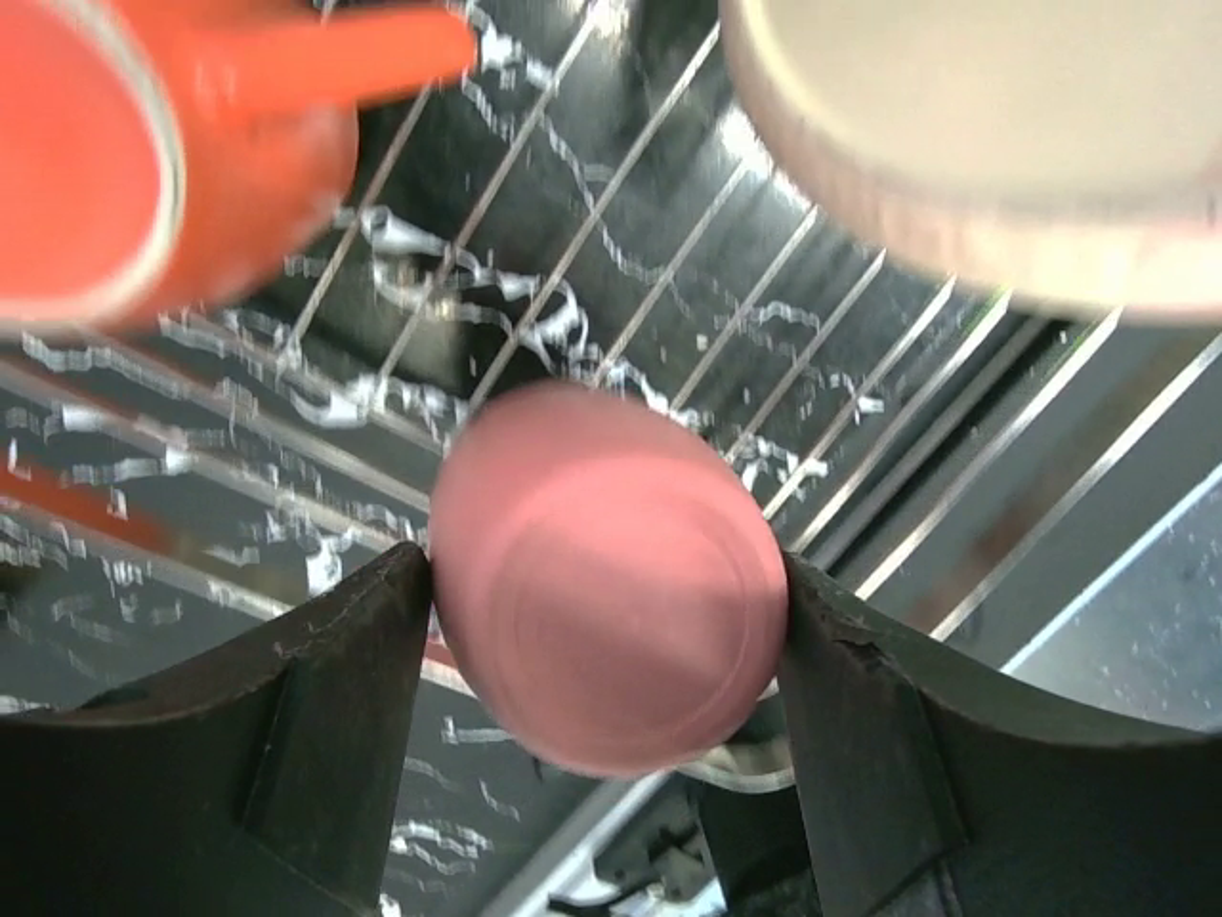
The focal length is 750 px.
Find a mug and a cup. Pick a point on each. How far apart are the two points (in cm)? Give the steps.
Mug: pixel (115, 153), depth ≈ 11.4 cm
Cup: pixel (608, 574), depth ≈ 11.6 cm
Gap in the image plane ≈ 10.0 cm
Depth gap = 11.6 - 11.4 = 0.2 cm
Total distance = √(gap in the image plane² + depth gap²) = √(10.0² + 0.2²) = 10.0 cm
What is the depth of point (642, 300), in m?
0.271
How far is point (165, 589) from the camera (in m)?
0.294
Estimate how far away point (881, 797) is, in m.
0.084
